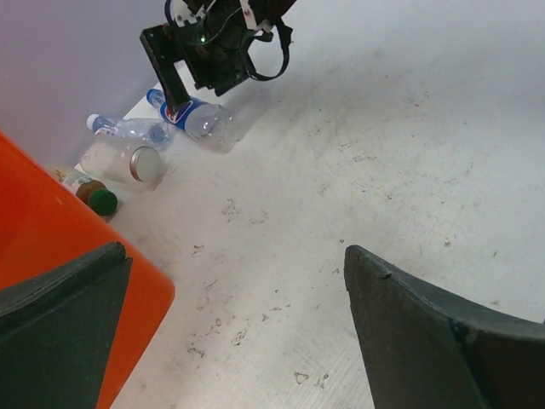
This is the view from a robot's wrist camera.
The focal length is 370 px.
Q1. Give me the direct distance from point (x=370, y=189) to point (x=451, y=388). Use metres. Just the number.
A1. 0.396

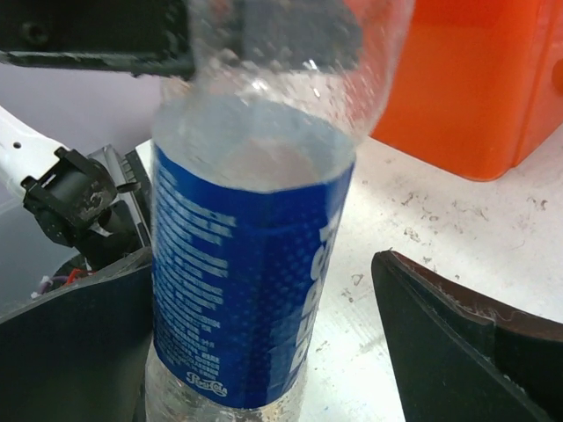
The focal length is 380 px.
Q2. Give me the direct distance from point (x=417, y=221) to point (x=138, y=327). Use metres. Just the number.
A2. 0.361

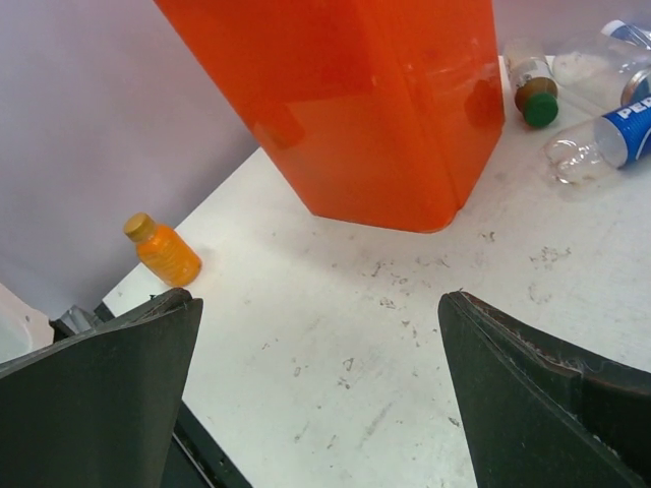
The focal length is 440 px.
Q3. Give me the direct distance from point (x=414, y=278) to point (x=247, y=50). Use metres. Just the number.
A3. 0.294

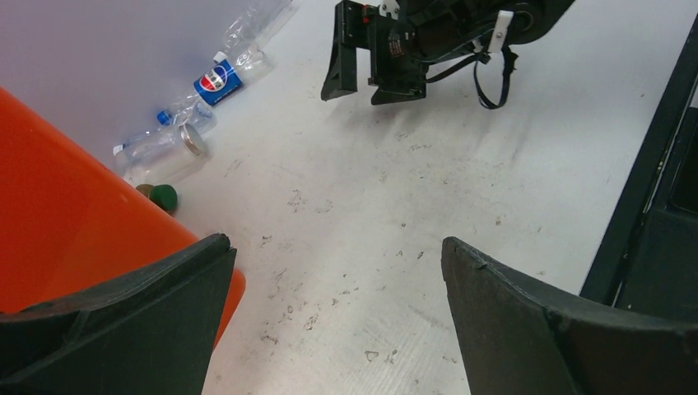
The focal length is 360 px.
Q4. Give me the direct distance from point (x=30, y=165) to point (x=311, y=94). Use metres. Just the number.
A4. 0.445

